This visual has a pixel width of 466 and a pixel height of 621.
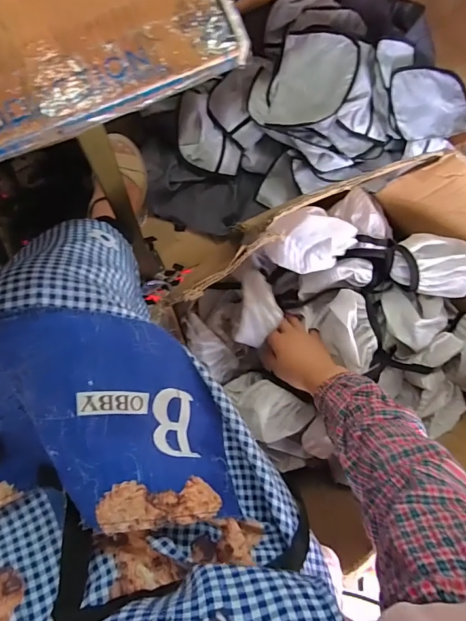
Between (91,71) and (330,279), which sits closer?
(91,71)

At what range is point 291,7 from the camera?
983 mm

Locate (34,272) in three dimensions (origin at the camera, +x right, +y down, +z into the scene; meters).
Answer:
(-0.164, -0.031, 0.327)

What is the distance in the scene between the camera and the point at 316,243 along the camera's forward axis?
55.8 cm

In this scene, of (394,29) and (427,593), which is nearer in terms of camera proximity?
(427,593)

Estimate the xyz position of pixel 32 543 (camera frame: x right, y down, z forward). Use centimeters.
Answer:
(-17.3, 20.1, 34.1)

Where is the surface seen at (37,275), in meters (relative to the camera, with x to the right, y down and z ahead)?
(-0.160, -0.028, 0.324)

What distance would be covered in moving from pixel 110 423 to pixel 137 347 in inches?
2.53

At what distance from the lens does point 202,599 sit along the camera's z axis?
22.4 cm

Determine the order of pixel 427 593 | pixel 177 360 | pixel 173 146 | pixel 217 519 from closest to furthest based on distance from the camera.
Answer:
pixel 427 593 < pixel 217 519 < pixel 177 360 < pixel 173 146

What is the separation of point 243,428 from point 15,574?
219 millimetres

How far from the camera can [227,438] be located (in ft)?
1.26

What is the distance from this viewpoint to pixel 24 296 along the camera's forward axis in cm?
31.1

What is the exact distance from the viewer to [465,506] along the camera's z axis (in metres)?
0.30

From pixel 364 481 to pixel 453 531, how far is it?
0.397 feet

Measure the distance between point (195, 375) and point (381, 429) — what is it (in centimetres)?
19.8

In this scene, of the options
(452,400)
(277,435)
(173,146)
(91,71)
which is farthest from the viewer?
(173,146)

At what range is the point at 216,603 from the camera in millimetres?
218

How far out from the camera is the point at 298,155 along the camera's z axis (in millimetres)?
924

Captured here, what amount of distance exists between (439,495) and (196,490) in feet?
0.62

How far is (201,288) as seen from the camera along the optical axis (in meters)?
0.44

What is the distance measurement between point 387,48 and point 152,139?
575 mm

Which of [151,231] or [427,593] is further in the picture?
[151,231]
